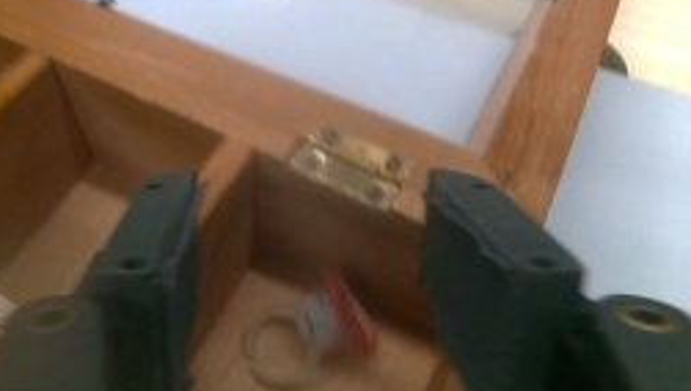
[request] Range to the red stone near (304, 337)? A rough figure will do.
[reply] about 6 inches
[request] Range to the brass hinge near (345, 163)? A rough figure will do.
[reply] about 5 inches
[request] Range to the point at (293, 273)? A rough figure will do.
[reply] about 7 inches
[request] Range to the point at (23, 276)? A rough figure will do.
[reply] about 6 inches
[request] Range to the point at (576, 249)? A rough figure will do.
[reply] about 7 inches
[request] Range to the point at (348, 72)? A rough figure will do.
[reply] about 8 inches
